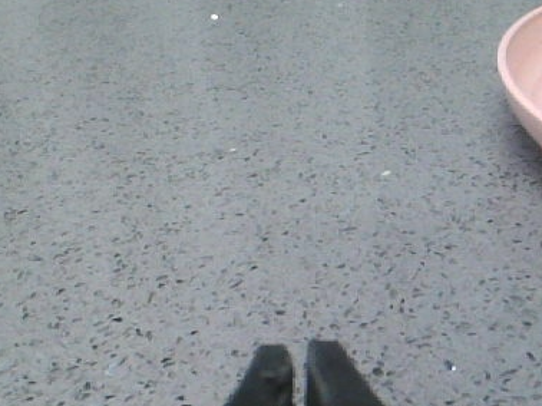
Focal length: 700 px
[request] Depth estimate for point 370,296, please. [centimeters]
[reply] 20.1 cm
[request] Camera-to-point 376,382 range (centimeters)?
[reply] 17.4 cm
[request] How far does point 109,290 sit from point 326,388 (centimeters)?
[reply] 13.3 cm
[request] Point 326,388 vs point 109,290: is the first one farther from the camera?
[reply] No
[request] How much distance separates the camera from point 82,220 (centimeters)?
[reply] 24.9 cm
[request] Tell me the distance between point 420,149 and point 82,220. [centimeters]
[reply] 12.7 cm
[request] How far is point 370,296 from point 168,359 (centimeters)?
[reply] 5.9 cm
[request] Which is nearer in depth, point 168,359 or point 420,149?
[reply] Point 168,359
